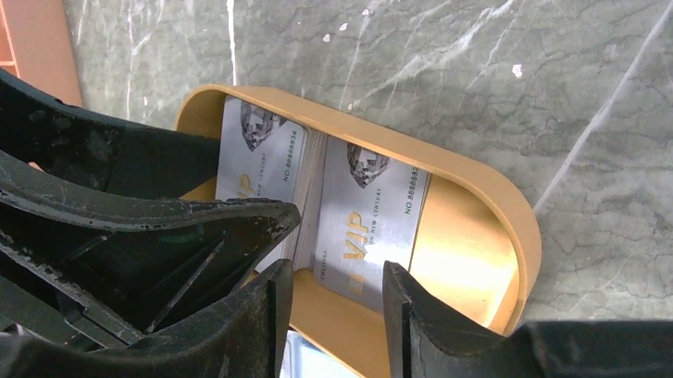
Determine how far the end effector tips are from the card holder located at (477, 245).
65mm
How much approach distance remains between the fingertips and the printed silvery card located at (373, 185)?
54mm
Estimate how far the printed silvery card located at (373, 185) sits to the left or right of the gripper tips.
right by 15mm
